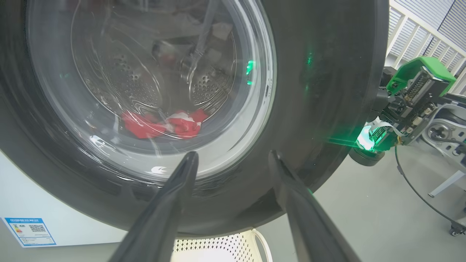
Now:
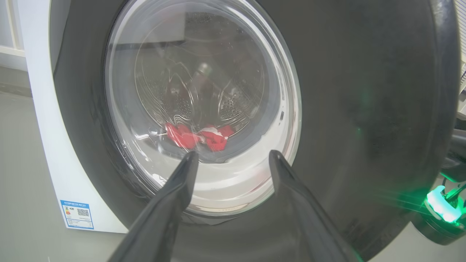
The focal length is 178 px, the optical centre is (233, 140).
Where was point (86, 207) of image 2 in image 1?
[39, 222]
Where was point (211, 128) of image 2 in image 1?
[181, 114]
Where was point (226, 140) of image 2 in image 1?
[199, 126]
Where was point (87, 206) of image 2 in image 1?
[40, 220]
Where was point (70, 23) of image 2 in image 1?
out of view
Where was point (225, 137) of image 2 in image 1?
[198, 123]
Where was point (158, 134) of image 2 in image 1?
[114, 125]
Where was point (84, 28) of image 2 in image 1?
out of view
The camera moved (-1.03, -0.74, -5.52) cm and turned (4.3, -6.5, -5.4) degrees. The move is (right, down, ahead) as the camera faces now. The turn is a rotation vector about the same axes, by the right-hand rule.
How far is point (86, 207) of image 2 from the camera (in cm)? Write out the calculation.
Same point in image 1: (39, 222)
Lens distortion: too large to triangulate
Depth by eye ~ 44.0 cm
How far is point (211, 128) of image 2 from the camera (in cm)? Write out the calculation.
Same point in image 1: (181, 114)
Lens distortion: small
Corrected for the turn = (181, 114) rotated by (-4.3, 6.5, 5.4) degrees = (205, 124)
Parallax in x = 205 - 211 = -6 px, too small to triangulate
Depth by eye ~ 44.0 cm
